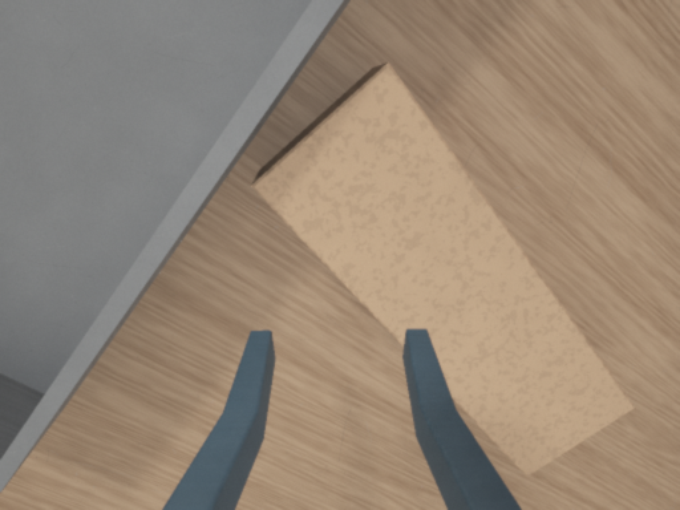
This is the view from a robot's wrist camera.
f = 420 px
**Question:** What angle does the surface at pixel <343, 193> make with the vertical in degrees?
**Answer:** Approximately 90°

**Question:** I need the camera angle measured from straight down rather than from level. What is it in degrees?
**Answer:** Approximately 22°

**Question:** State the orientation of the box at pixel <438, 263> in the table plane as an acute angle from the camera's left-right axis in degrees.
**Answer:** Approximately 50°

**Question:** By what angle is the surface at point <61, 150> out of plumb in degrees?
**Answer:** Approximately 90°

